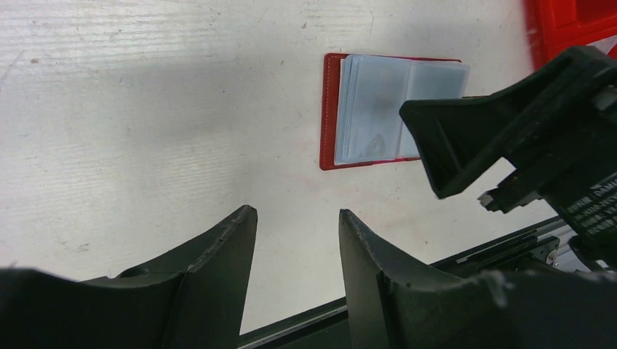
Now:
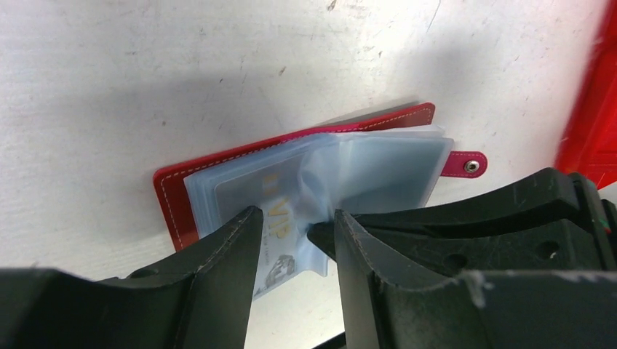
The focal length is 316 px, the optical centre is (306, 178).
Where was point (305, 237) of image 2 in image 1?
moved
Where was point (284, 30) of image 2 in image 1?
[280, 41]
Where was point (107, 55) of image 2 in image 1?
[199, 57]
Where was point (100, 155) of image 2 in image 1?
[194, 107]
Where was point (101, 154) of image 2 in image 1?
[195, 107]
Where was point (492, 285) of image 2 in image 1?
on the gripper
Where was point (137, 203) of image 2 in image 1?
[211, 137]
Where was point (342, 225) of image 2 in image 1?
on the gripper
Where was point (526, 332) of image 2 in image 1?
on the gripper
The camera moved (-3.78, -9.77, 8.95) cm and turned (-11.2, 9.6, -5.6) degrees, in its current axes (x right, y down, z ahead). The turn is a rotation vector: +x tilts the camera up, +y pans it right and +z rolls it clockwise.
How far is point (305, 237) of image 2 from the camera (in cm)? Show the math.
In image 1: it moved, so can't triangulate
Depth by eye ≈ 18.5 cm
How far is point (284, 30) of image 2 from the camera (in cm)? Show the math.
In image 1: (280, 41)
Lens distortion: small
Corrected for the turn = (280, 41) rotated by (11.2, -9.6, 5.6) degrees = (238, -51)
Disparity in y = -51 − 30 = -81 px
Pixels from centre = -51 − 178 = -229 px
Depth = (focal length × move down − pixels from centre × move ahead) ÷ disparity = (316 × (-9.77) − (-229) × 8.95) ÷ (-81) = (-3087.32 − (-2049.55)) ÷ (-81) = -1037.77 ÷ (-81) = 12.8 cm
